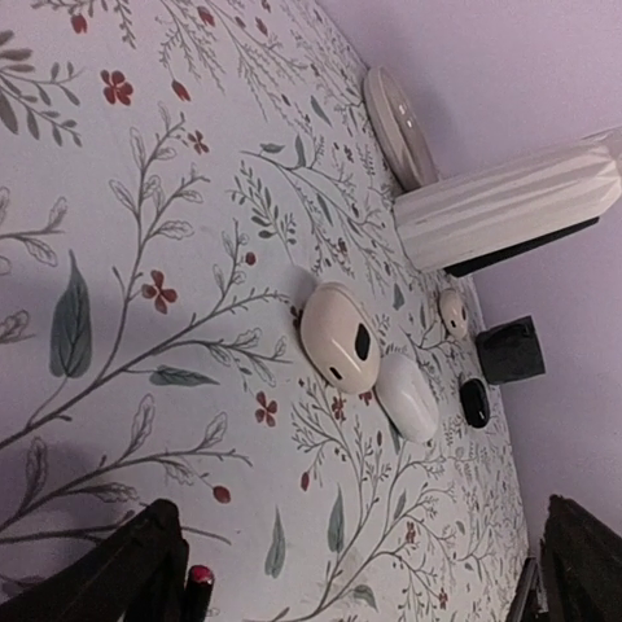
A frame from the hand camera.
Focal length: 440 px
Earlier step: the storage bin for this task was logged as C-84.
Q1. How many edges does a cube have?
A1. Twelve edges

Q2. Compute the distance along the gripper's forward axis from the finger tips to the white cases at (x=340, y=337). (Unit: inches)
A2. Close to 4.3 inches.

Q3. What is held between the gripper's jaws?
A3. Nothing appears to be held between the open jaws.

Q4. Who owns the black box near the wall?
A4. The photo can't tell me who owns it.

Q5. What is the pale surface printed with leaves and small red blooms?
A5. A floral-patterned table covering

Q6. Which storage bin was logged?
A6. The logged storage bin was C-84.

